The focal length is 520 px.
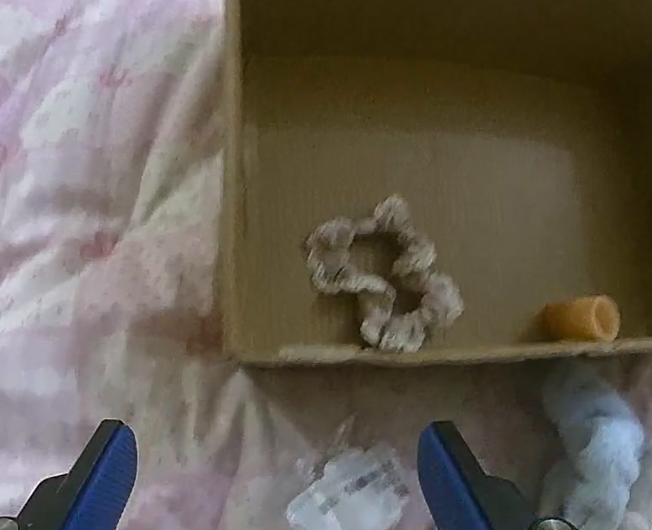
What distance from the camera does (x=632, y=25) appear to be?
0.803ft

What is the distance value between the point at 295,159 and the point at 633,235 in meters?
0.224

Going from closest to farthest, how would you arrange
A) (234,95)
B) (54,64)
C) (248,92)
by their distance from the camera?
(234,95) < (248,92) < (54,64)

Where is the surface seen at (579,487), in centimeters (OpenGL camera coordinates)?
(10.7, -8.9, -18.1)

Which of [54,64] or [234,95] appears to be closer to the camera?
[234,95]

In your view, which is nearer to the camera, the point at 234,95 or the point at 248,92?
the point at 234,95

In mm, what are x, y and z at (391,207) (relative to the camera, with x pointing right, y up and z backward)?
(34, 29, -263)

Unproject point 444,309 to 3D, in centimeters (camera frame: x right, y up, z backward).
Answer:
(5.9, -2.2, -25.1)

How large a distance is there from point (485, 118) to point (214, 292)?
0.191 m

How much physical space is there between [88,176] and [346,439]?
20.3cm

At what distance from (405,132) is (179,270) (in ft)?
0.480

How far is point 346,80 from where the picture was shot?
29.0 cm

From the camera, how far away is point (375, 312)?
9.80 inches

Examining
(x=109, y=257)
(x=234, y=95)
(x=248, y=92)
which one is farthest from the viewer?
(x=248, y=92)

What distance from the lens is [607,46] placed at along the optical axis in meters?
0.269

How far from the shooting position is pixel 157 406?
21.4cm

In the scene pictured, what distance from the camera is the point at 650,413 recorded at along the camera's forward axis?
24.4cm

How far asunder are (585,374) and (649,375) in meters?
0.088

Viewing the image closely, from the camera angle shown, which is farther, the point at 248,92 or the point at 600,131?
the point at 600,131

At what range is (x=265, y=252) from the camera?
259 millimetres

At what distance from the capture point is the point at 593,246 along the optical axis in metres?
0.289

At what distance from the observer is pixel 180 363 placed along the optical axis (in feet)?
0.744

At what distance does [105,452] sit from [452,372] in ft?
0.602
